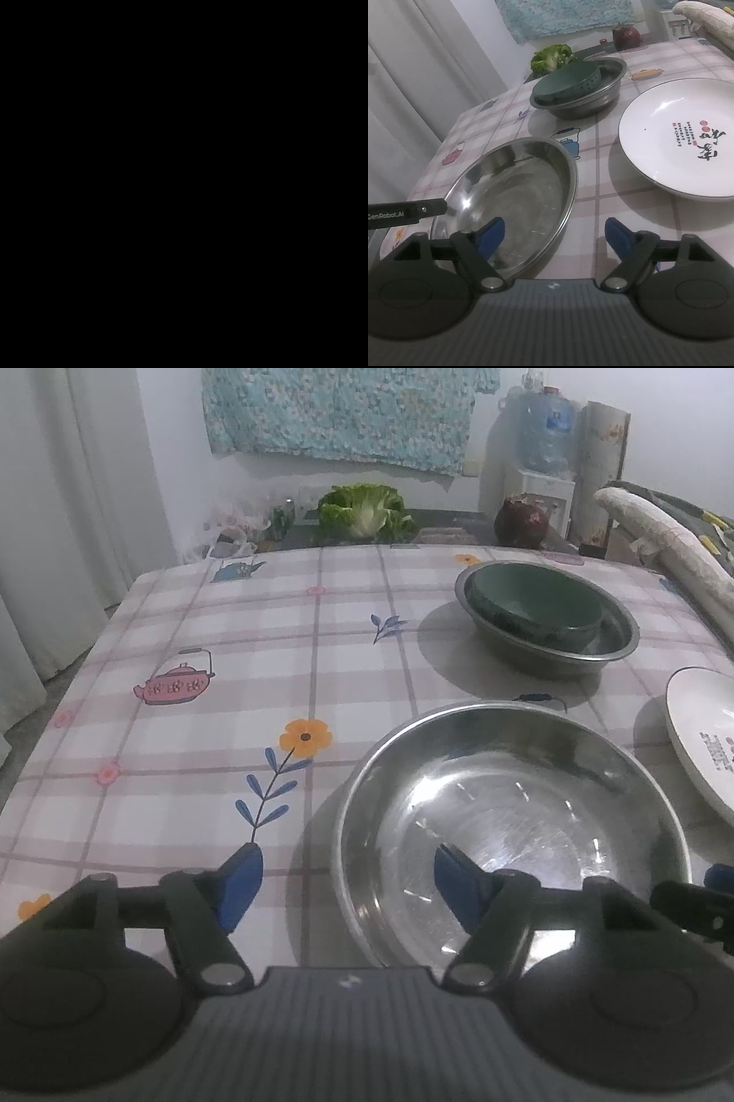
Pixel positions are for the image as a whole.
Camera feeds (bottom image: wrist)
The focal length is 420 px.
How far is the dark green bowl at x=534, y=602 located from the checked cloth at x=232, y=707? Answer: 277 mm
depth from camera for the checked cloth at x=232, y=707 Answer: 310 mm
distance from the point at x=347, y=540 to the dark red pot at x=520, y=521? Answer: 292 mm
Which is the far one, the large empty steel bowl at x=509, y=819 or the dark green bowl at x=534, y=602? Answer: the dark green bowl
